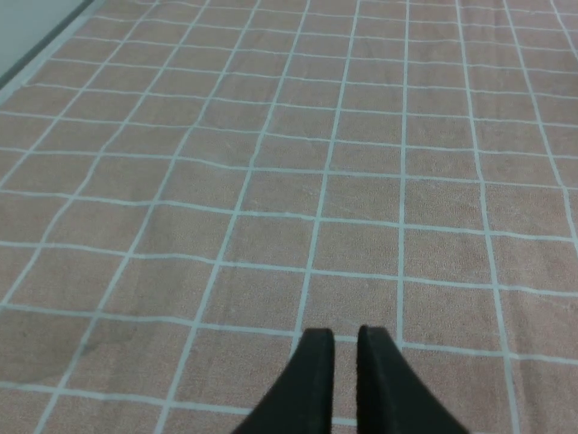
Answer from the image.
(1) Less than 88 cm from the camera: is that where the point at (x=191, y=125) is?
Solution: Yep.
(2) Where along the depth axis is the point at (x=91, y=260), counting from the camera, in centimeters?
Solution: 30.3 cm.
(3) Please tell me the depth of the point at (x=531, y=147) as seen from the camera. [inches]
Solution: 14.2 in.
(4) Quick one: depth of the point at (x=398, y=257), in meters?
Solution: 0.294 m.
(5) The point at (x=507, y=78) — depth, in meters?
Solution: 0.429 m.
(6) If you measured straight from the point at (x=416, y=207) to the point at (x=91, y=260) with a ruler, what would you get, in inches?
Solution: 7.4 in.
